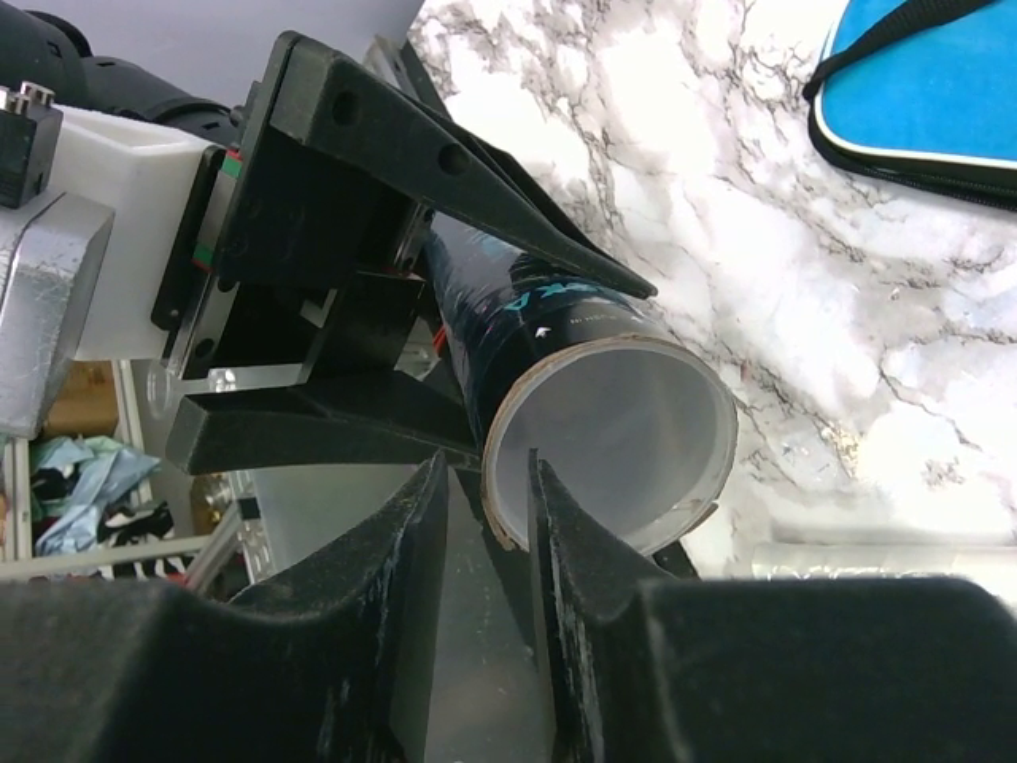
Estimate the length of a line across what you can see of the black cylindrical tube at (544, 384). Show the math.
Physical size ≈ 6.3 cm
Opposite edges: (465, 403), (686, 351)
Size in the image = sqrt((686 - 465)^2 + (403 - 351)^2) = 227 px
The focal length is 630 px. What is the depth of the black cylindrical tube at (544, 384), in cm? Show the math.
Distance from the camera = focal length * physical size / size in the image = 630 * 6.3 / 227 = 17.5 cm
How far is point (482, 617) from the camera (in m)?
0.500
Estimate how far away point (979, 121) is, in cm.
25.6
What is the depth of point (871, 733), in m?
0.029
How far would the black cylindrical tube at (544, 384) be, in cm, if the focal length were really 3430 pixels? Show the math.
Distance from the camera = focal length * physical size / size in the image = 3430 * 6.3 / 227 = 95.2 cm
